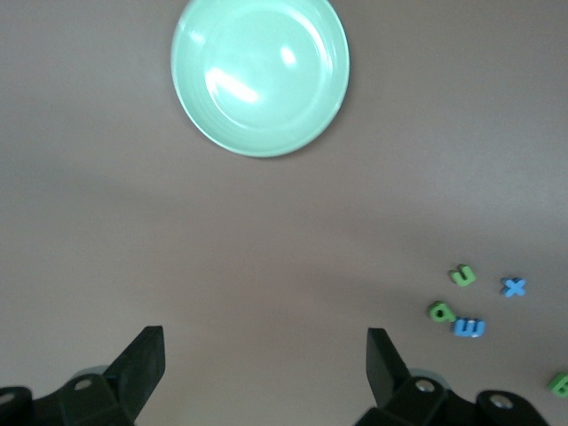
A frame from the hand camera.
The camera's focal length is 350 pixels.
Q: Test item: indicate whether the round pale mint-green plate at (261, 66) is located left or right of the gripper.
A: Left, that's it.
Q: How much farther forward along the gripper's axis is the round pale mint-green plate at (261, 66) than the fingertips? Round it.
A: Looks like 0.26 metres.
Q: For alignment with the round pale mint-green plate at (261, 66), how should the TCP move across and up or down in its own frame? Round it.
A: Move the gripper 0.02 metres to the left and 0.22 metres up.
